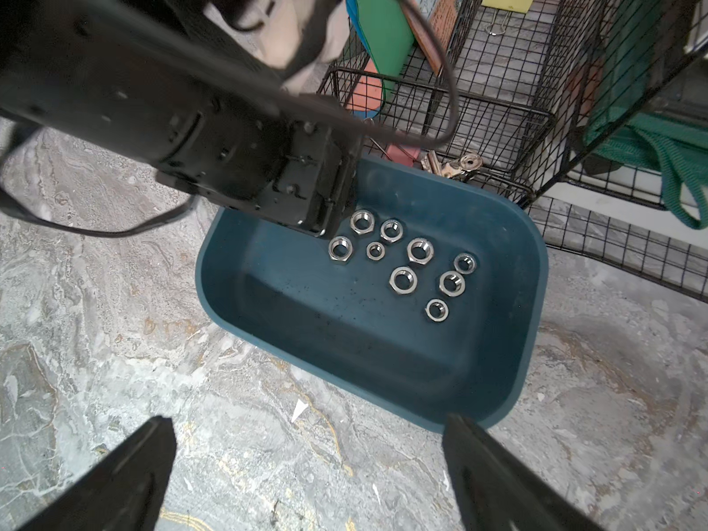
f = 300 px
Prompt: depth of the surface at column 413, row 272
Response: Close to 0.290m.

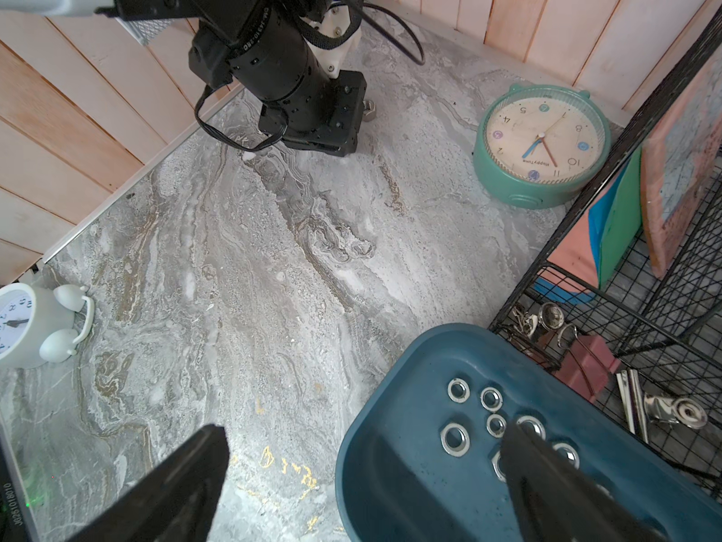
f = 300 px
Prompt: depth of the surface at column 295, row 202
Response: Close to 0.377m.

